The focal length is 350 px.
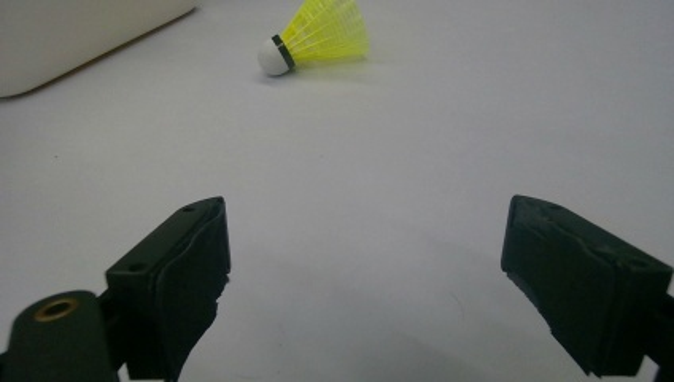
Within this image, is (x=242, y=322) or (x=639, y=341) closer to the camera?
(x=639, y=341)

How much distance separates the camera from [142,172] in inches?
8.16

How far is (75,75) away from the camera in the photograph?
1.025ft

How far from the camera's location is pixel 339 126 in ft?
0.73

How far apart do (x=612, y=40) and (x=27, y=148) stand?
1.449 feet

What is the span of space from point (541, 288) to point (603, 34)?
0.995 ft

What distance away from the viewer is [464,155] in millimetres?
193

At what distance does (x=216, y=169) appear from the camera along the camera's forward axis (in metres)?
0.20

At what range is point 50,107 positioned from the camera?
0.904 ft

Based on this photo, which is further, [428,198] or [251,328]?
[428,198]

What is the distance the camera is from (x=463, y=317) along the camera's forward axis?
5.10 inches

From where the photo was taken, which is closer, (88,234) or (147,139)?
(88,234)

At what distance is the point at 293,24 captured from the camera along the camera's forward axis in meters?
0.26

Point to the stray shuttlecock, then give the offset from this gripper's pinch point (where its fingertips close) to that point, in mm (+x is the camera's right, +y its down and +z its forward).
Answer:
(318, 37), offset (-22, -121, 145)

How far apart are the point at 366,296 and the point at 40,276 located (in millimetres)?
152

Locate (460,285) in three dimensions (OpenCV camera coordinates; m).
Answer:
(0.050, 0.038, 0.139)

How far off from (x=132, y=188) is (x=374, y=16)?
27.7cm

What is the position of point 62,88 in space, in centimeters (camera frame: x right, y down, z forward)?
(-23.8, -8.9, 29.8)
